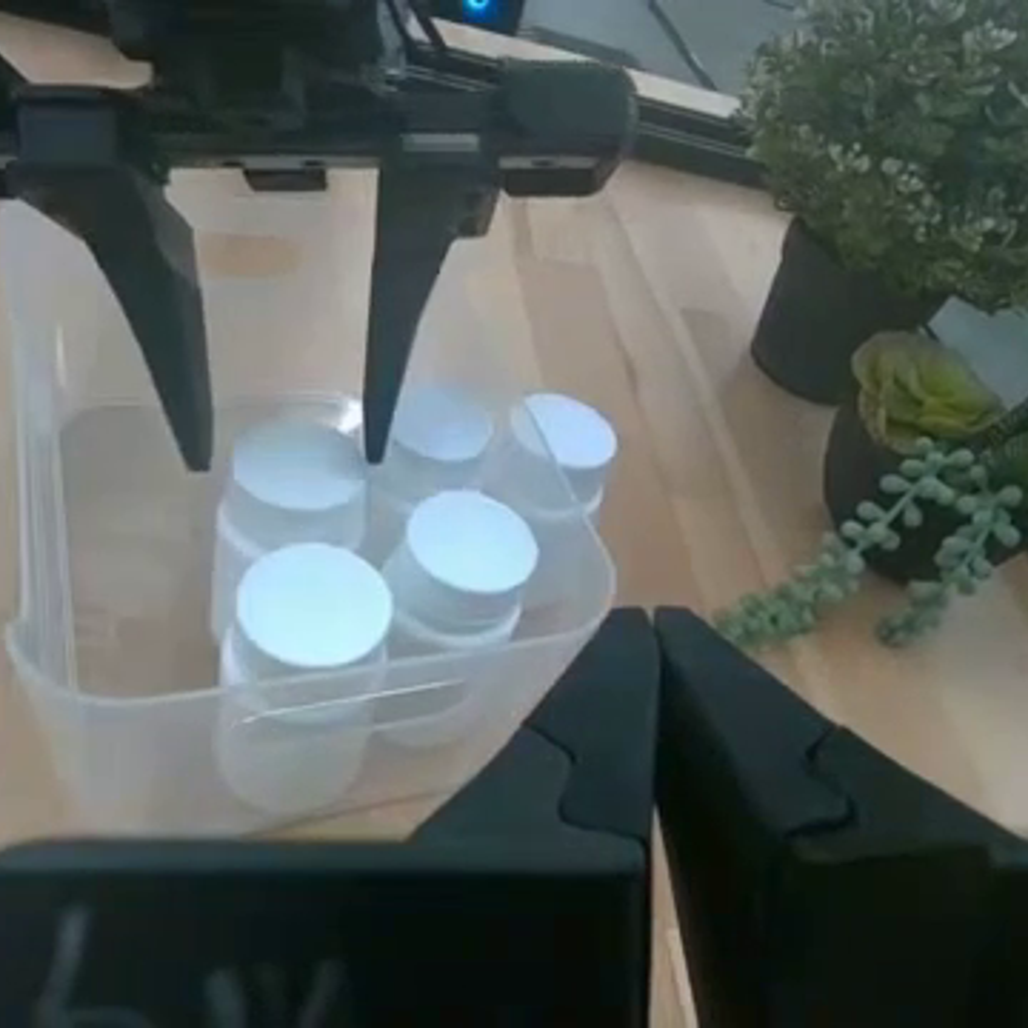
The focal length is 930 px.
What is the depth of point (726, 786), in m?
0.071
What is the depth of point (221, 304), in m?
0.336
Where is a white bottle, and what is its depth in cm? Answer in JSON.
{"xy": [304, 652], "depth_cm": 20.5}
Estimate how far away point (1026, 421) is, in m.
0.363
